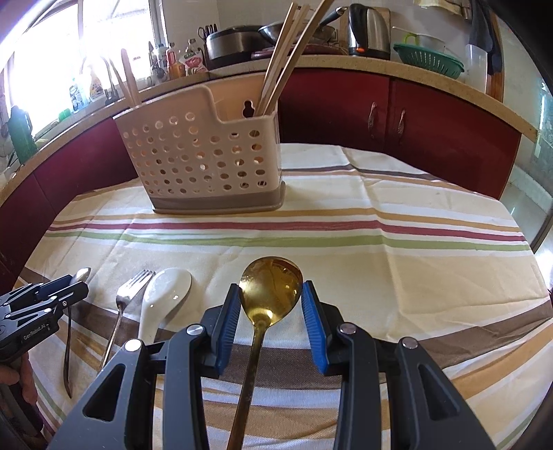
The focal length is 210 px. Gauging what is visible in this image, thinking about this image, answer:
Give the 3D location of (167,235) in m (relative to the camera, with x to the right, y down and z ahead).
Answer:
(-0.118, -0.002, 0.225)

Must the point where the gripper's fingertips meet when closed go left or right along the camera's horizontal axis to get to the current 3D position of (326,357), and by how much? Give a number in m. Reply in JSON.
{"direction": "right", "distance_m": 0.019}

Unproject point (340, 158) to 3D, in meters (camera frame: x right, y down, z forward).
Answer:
(0.124, -0.139, 0.338)

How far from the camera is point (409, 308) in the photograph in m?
0.135

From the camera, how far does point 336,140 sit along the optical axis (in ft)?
1.805

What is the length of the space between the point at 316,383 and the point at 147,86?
4.600ft

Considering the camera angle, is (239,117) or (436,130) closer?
(239,117)

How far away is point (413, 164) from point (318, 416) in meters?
0.580

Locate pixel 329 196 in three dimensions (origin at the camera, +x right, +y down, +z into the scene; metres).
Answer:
(0.071, -0.048, 0.241)

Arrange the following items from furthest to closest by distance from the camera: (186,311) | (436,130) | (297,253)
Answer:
(436,130)
(297,253)
(186,311)

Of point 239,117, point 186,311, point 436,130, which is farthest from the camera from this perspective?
point 436,130

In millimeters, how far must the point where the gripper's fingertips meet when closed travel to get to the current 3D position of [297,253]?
67

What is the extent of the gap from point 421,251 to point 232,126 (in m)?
0.215

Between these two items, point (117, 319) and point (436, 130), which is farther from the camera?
point (436, 130)

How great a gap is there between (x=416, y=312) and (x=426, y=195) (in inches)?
7.34

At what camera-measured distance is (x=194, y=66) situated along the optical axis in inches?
30.60

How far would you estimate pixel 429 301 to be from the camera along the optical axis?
0.440 ft

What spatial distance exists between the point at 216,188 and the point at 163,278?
0.360ft

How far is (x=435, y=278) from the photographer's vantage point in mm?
148

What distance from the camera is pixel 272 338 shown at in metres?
0.137

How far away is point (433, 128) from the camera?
1.131ft

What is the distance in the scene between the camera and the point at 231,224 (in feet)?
0.737

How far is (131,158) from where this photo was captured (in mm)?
205

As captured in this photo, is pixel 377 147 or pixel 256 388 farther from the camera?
pixel 377 147

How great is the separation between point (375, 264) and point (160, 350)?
0.170m

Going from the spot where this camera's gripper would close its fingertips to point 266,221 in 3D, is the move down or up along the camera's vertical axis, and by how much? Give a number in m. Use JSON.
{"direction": "up", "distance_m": 0.054}

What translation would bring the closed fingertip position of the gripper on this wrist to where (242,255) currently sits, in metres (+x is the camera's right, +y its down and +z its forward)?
(-0.027, -0.020, 0.064)
